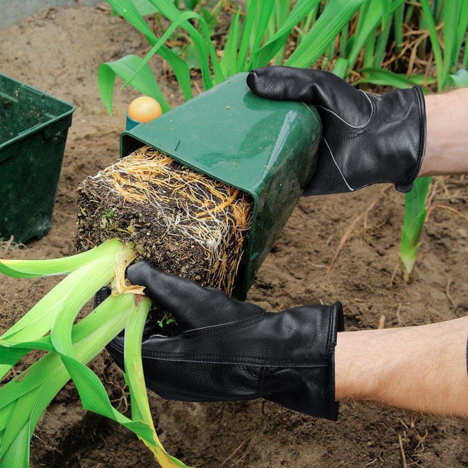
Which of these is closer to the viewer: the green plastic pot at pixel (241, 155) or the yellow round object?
green plastic pot
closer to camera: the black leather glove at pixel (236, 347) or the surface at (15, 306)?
black leather glove at pixel (236, 347)
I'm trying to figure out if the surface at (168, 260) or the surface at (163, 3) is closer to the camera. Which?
surface at (168, 260)
